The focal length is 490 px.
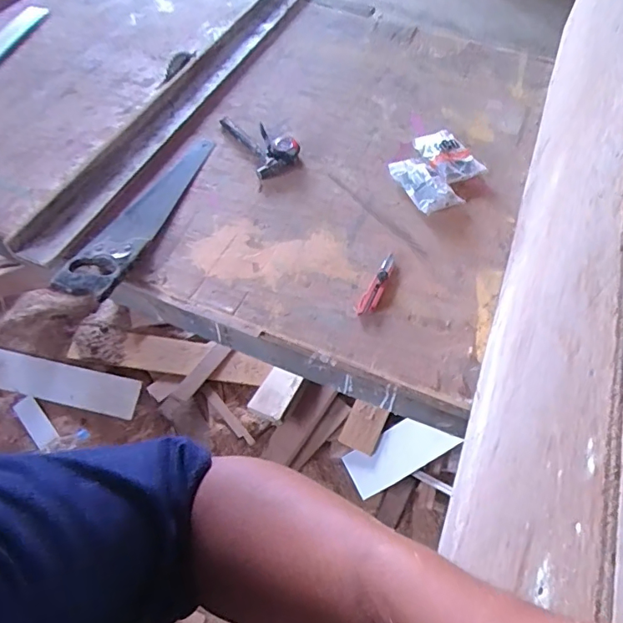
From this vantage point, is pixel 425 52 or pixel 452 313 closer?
pixel 452 313

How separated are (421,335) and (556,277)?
352 millimetres

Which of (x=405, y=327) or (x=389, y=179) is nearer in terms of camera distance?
(x=405, y=327)

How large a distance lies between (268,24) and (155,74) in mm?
392

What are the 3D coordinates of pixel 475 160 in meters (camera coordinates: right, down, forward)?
(0.396, -0.364, 1.184)

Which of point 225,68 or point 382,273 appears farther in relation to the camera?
point 225,68

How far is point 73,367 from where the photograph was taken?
174.5cm

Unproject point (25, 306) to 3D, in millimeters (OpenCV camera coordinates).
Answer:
(-1087, -17, 1863)

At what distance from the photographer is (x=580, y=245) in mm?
537

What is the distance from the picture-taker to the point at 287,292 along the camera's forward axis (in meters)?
0.982

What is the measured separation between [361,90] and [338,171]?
348 mm

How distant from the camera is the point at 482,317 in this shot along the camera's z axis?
3.123ft

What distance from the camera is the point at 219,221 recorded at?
1.091m

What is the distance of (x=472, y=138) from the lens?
1.263m

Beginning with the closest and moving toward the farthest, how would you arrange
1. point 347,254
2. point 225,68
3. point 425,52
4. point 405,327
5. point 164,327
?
point 405,327, point 347,254, point 225,68, point 425,52, point 164,327

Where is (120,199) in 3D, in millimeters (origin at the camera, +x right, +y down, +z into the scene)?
(-441, -259, 1132)

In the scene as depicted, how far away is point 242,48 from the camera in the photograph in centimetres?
150.0

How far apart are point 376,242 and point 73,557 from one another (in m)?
0.900

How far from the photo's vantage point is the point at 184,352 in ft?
5.726

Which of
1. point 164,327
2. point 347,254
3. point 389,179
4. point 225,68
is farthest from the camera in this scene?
point 164,327

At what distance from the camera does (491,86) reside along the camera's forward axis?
1470mm

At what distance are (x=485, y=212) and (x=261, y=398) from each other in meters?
0.911

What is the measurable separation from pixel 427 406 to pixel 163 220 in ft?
2.281
